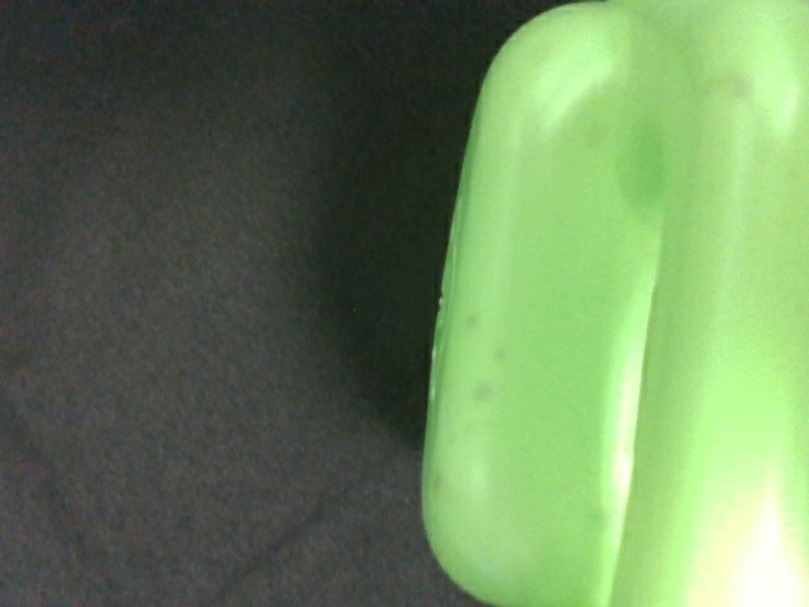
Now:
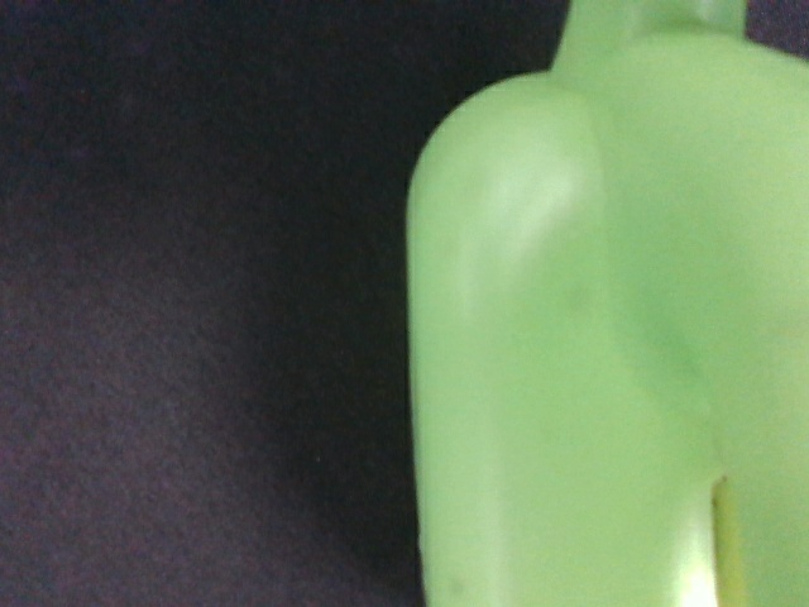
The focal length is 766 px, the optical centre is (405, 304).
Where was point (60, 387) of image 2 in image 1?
[162, 207]
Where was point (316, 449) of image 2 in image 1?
[355, 300]
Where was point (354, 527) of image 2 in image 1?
[372, 369]
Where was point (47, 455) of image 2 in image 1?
[140, 259]
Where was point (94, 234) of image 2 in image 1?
[215, 91]
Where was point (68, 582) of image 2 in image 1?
[135, 364]
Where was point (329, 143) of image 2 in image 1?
[418, 58]
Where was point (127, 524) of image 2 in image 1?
[192, 327]
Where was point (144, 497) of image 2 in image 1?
[211, 309]
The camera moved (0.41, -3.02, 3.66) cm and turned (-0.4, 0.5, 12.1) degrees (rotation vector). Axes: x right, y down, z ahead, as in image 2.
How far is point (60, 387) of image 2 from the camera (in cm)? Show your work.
Match in image 1: (162, 207)
Lens distortion: small
Without the rotation = (162, 207) rotated by (0.4, -0.5, -12.1) degrees = (139, 255)
Shift in y = 255 - 387 = -132 px
Pixels from centre = 255 - 304 = -49 px
Depth = (focal length * move down - pixels from centre * move ahead) / shift = (766 * (-3.02) - (-49) * 3.66) / (-132) = (-2313.32 - (-179.34)) / (-132) = -2133.98 / (-132) = 16.2 cm
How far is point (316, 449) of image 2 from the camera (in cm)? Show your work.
Match in image 1: (355, 300)
Lens distortion: small
Without the rotation = (355, 300) rotated by (0.4, -0.5, -12.1) degrees = (348, 306)
Shift in y = 306 - 449 = -143 px
Pixels from centre = 306 - 304 = 2 px
Depth = (focal length * move down - pixels from centre * move ahead) / shift = (766 * (-3.02) - 2 * 3.66) / (-143) = (-2313.32 - 7.32) / (-143) = -2320.64 / (-143) = 16.2 cm
